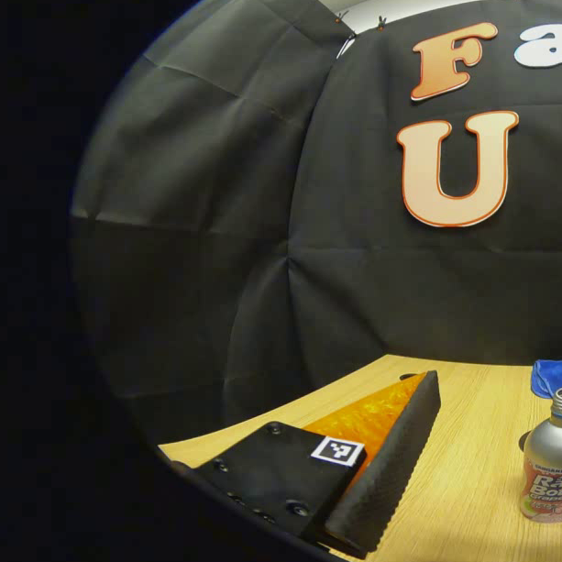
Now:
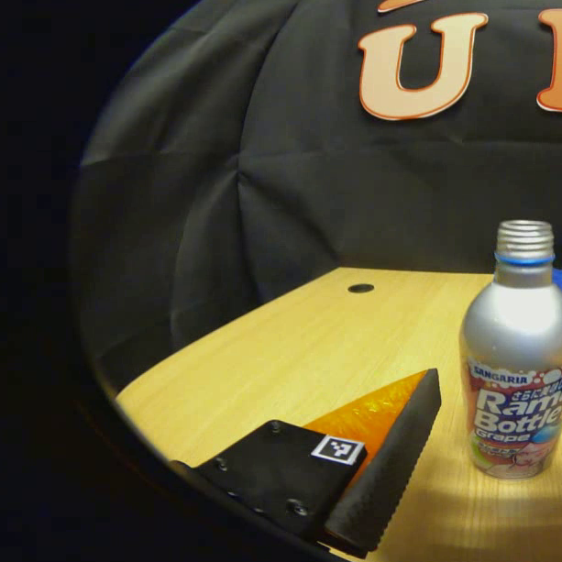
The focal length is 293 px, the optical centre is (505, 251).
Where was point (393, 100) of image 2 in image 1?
[436, 206]
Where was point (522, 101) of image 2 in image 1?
[555, 212]
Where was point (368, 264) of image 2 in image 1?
[415, 354]
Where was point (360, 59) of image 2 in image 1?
[400, 155]
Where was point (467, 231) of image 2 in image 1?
[508, 329]
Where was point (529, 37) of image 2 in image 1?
[558, 137]
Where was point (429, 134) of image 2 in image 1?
[471, 243]
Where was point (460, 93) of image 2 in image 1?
[498, 203]
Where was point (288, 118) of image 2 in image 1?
[333, 211]
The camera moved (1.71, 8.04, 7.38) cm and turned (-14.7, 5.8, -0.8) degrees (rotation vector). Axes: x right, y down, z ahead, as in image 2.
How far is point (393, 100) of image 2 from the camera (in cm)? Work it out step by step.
In image 1: (436, 206)
Lens distortion: too large to triangulate
Depth ≈ 50.7 cm
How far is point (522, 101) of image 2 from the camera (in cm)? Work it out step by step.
In image 1: (555, 212)
Lens distortion: too large to triangulate
Depth ≈ 50.5 cm
